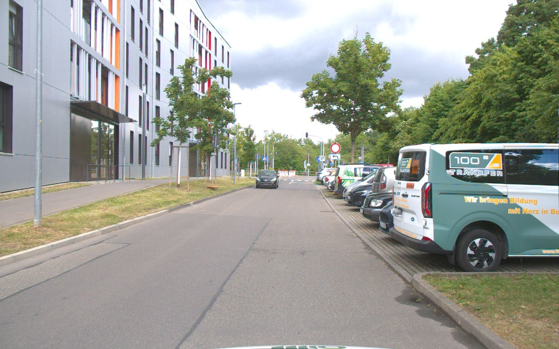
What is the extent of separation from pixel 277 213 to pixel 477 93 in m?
15.5

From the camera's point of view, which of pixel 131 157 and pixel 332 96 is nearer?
pixel 332 96

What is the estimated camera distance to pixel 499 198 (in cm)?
711

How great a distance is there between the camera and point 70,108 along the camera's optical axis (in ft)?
70.4

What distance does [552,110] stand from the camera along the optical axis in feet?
54.8

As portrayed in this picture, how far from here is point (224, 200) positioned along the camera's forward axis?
22.4m

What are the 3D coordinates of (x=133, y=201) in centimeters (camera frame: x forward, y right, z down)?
(1553, -496, 96)

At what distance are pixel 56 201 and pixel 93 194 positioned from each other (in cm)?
280

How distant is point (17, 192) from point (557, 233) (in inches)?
638

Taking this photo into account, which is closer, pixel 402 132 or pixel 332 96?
pixel 332 96

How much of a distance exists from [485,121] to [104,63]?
21.2m

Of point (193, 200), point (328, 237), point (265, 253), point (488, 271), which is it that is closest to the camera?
point (488, 271)

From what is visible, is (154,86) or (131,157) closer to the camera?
(131,157)

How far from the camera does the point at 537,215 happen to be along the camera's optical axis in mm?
7145

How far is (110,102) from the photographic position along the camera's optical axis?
2819cm

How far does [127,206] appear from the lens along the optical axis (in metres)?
14.3

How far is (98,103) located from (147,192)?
969 centimetres

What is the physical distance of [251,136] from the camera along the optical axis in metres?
58.0

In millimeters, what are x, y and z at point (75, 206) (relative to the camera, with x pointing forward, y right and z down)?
(13158, -5834, 927)

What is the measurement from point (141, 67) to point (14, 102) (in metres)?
21.4

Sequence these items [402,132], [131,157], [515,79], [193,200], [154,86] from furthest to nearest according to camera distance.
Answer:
[402,132] → [154,86] → [131,157] → [515,79] → [193,200]

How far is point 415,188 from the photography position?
24.9ft

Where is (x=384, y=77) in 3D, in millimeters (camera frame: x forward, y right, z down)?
(28536, 6106, -5443)
